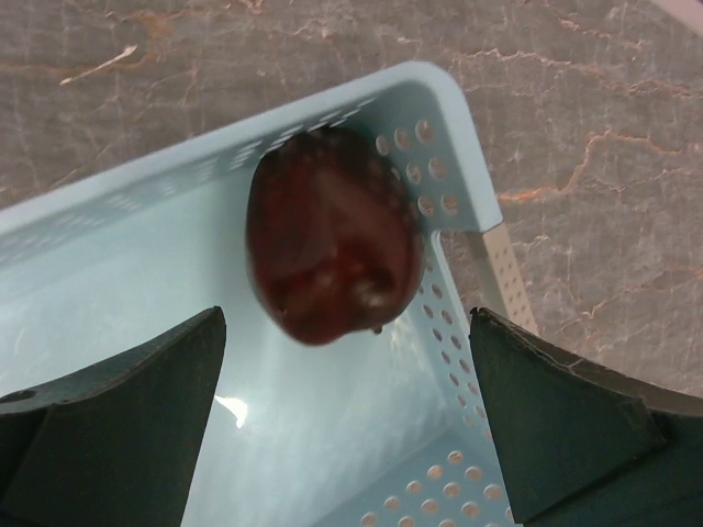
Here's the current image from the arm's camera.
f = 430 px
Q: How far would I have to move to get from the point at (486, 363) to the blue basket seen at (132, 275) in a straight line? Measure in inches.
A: 6.0 inches
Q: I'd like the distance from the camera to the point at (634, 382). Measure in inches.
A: 3.4 inches
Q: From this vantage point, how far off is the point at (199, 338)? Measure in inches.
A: 4.8 inches
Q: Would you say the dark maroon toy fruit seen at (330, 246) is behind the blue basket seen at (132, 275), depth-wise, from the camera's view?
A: no
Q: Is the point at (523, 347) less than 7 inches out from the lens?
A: yes
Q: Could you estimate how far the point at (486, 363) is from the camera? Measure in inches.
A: 5.2 inches
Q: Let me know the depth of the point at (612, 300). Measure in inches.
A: 12.3 inches
